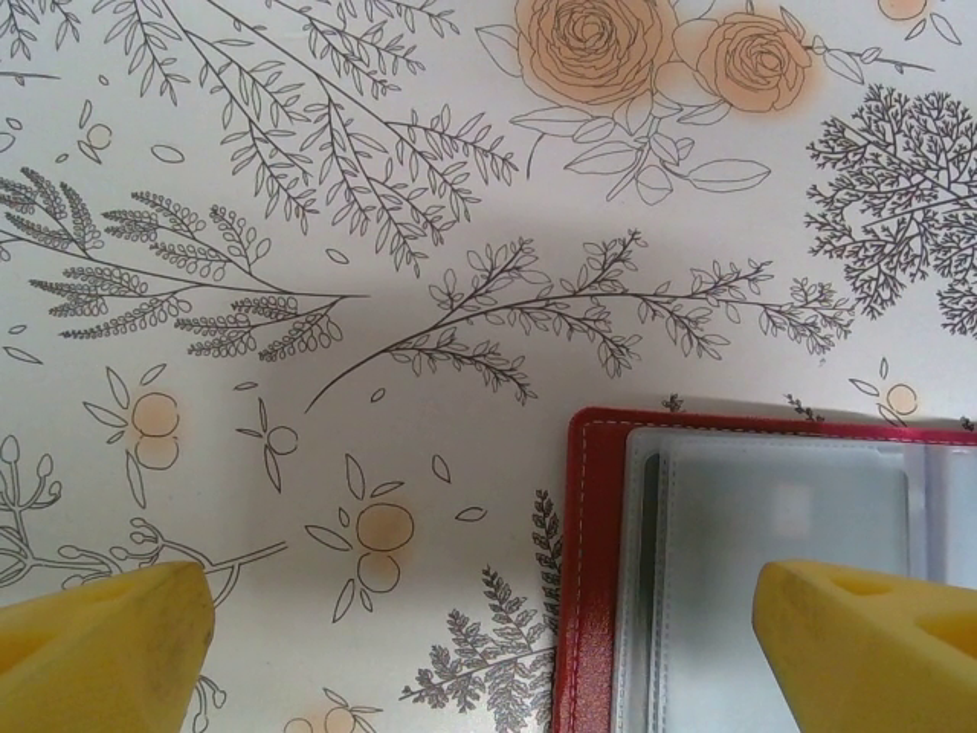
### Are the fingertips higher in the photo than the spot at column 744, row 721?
Yes

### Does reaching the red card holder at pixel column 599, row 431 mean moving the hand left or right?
Right

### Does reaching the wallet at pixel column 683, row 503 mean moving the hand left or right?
Right

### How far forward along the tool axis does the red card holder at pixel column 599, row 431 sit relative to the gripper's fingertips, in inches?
1.9 inches

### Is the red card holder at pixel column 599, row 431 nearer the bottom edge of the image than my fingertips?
No

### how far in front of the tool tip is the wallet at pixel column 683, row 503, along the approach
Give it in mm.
40 millimeters

